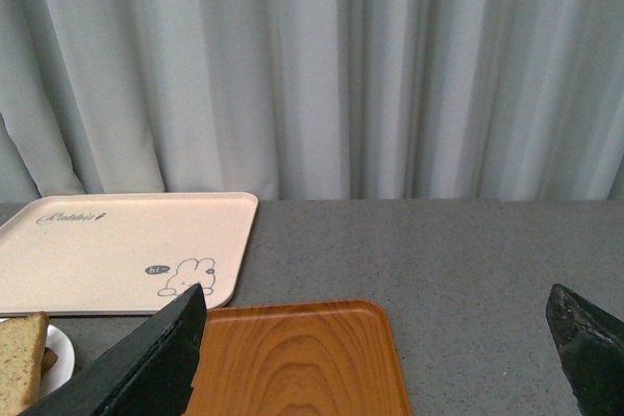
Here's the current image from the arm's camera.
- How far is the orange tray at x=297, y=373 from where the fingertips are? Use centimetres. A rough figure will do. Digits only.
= 34
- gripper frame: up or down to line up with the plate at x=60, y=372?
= down
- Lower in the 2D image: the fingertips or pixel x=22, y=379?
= pixel x=22, y=379
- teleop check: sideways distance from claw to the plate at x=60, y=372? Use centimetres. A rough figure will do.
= 26 to the left
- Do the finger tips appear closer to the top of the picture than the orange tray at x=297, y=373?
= yes
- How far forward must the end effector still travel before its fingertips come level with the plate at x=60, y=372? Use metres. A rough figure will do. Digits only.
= 0.17
